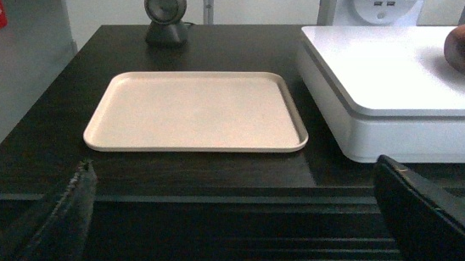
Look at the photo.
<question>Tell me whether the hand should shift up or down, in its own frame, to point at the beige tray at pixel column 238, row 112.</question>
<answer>Go down.</answer>
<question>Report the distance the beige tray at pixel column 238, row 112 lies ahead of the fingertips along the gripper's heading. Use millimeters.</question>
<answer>Looks like 364 mm.</answer>
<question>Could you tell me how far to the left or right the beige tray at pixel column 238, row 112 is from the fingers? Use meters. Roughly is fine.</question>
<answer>It comes to 0.05 m to the right.</answer>
